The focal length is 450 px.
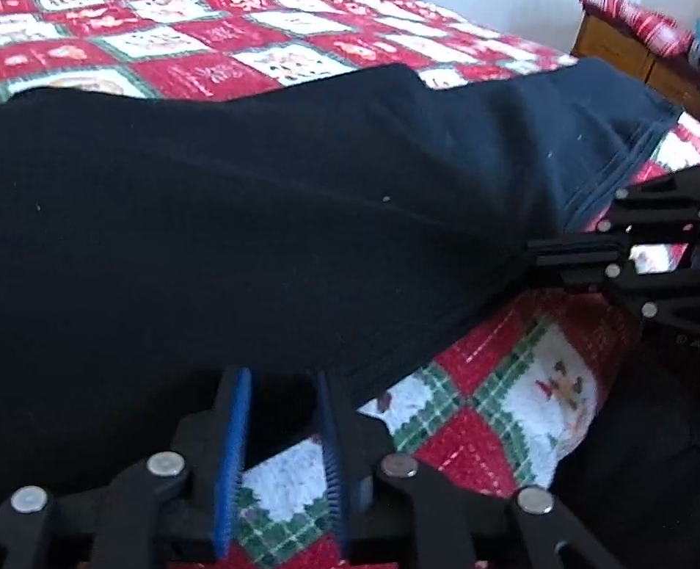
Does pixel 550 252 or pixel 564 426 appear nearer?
pixel 564 426

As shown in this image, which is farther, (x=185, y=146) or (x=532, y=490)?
(x=185, y=146)

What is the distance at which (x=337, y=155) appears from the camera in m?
0.20

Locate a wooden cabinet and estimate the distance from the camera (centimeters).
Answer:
[631, 51], 126.6 centimeters

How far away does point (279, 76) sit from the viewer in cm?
28.7

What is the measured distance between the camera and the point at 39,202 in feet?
0.38

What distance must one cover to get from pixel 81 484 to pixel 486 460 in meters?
0.13

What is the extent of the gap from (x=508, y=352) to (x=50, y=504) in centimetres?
17.2

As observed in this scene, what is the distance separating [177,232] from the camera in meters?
0.14

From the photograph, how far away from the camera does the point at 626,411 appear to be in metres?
0.19

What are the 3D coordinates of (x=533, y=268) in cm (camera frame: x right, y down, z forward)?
(9.2, -0.7, 21.0)

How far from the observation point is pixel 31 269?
0.10 metres

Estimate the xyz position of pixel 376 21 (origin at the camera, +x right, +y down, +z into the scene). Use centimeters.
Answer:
(4.5, -33.0, 50.1)

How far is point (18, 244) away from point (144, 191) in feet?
0.15

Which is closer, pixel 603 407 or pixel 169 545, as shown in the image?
pixel 169 545

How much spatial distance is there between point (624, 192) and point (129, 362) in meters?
0.25

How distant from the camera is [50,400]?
9.2 centimetres

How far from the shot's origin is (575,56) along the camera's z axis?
1438mm
